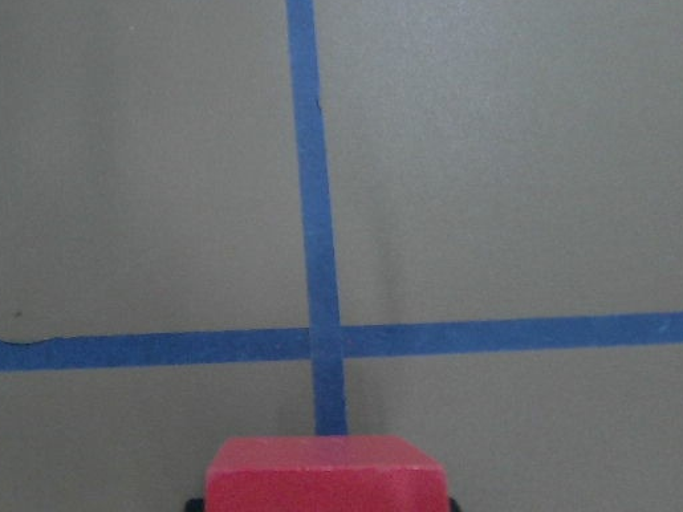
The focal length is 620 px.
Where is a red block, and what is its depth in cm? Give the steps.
Location: (358, 472)
Edge pixels: (207, 473), (443, 473)
Size in pixels = 443 - 207 = 236 px
True size ≈ 5.2 cm
Depth = focal length × true size / size in pixels = 620 × 5.2 / 236 = 13.7 cm
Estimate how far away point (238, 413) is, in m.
0.19
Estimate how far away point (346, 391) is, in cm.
19.3
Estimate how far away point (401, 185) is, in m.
0.21
